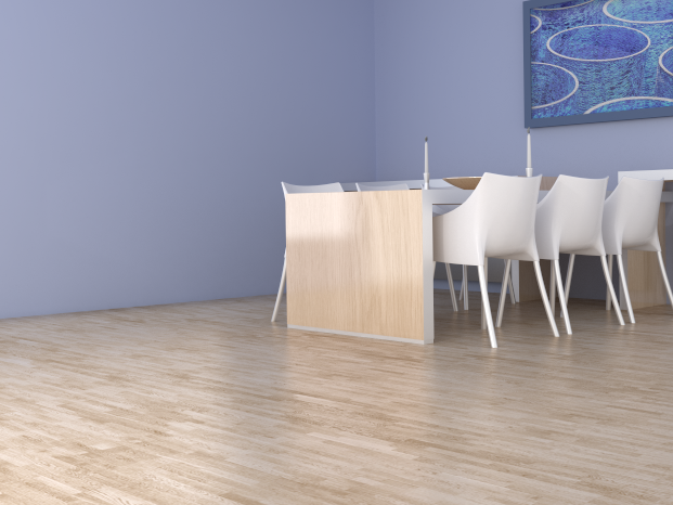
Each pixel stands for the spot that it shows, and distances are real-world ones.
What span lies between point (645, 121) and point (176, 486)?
4727 mm

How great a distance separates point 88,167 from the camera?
6270 mm

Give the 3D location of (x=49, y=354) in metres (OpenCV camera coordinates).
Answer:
(-1.27, 0.45, 4.38)

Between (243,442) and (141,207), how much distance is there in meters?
4.10

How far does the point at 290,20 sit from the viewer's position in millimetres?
7340

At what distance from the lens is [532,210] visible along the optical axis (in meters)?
4.57

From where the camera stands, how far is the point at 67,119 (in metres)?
6.16

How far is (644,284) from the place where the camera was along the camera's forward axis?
5867mm

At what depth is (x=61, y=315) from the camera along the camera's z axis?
237 inches

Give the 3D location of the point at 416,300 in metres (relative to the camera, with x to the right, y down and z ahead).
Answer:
(0.37, 0.22, 4.47)

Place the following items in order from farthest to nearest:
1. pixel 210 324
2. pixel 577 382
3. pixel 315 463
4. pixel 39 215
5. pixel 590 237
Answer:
1. pixel 39 215
2. pixel 210 324
3. pixel 590 237
4. pixel 577 382
5. pixel 315 463

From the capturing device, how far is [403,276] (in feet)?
14.9

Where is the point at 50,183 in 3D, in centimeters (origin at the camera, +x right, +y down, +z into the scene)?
(-178, -43, 611)

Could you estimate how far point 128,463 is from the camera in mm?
2468

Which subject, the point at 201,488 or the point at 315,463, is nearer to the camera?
the point at 201,488

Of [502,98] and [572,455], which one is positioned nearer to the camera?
[572,455]

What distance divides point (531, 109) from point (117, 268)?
120 inches

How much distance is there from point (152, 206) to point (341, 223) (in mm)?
2167

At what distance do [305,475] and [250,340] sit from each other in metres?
2.42

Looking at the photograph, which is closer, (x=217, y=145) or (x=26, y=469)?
(x=26, y=469)

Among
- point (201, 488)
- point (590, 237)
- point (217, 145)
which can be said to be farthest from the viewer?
point (217, 145)

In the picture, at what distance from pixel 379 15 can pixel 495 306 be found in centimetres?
297

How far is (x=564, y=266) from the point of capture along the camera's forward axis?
21.7 ft
